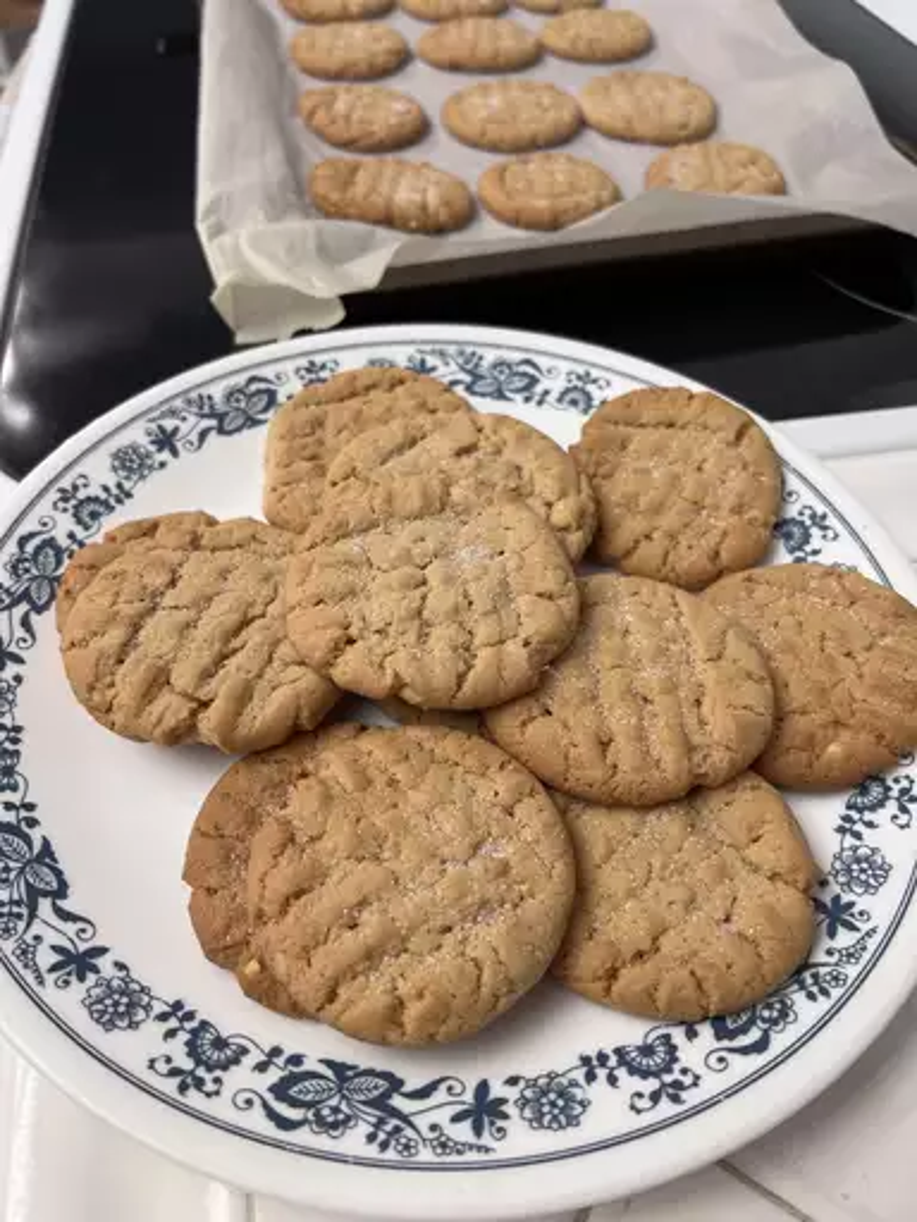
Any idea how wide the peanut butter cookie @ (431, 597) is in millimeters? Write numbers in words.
Seventy millimetres

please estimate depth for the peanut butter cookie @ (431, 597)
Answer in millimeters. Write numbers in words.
Four hundred nine millimetres

